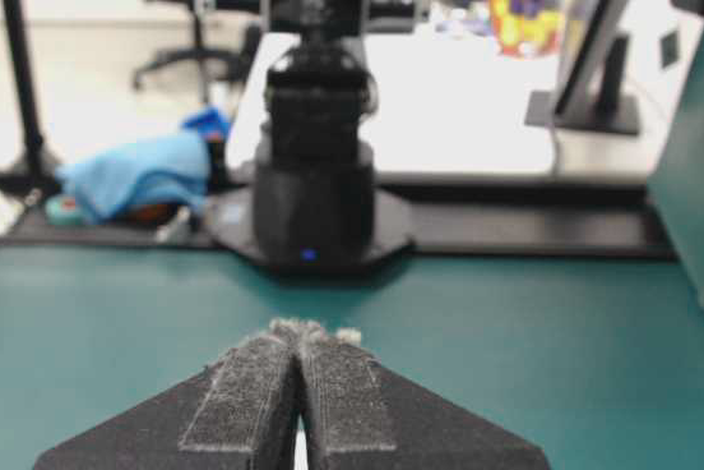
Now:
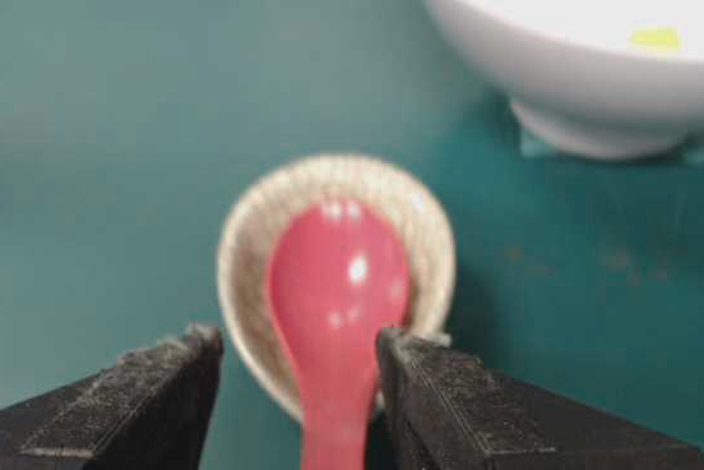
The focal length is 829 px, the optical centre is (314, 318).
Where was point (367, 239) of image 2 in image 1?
out of view
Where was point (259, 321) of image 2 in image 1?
out of view
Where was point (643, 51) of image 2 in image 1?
out of view
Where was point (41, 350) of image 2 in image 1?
out of view
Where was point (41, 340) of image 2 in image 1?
out of view
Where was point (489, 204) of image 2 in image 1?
out of view
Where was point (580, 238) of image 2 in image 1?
out of view
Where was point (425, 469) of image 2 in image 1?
on the gripper
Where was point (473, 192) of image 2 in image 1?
out of view
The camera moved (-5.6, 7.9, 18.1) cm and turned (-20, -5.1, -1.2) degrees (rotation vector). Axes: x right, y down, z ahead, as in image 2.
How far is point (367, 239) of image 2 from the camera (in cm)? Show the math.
Match in image 1: out of view, so can't triangulate
Depth by eye ≈ 23.5 cm
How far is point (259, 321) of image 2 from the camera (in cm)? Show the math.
Match in image 1: out of view, so can't triangulate
Depth by eye ≈ 22.3 cm
